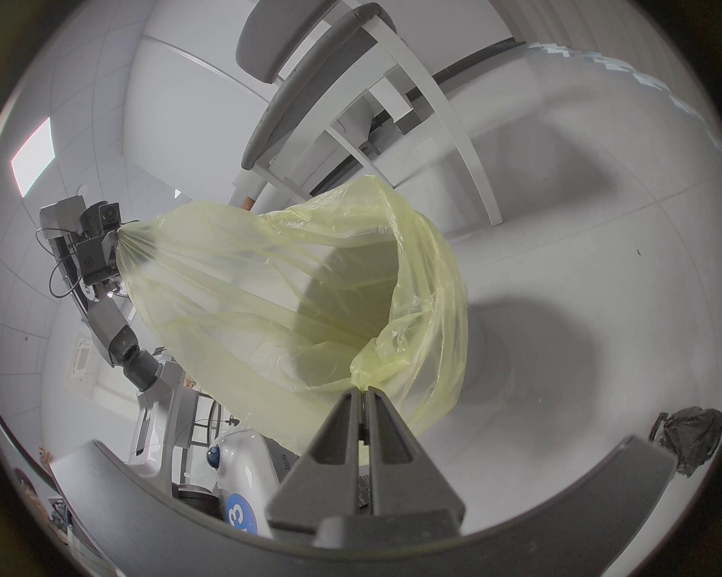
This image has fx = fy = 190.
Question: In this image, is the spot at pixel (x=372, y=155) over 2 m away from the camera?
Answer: No.

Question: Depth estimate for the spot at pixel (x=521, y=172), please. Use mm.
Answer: ~338 mm.

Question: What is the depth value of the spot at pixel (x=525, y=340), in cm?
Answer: ~23.9 cm.

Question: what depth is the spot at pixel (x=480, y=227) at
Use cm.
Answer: ~37.9 cm.

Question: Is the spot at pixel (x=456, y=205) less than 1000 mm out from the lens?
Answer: Yes.

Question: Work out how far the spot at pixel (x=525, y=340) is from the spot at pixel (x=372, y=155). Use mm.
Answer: ~1321 mm.

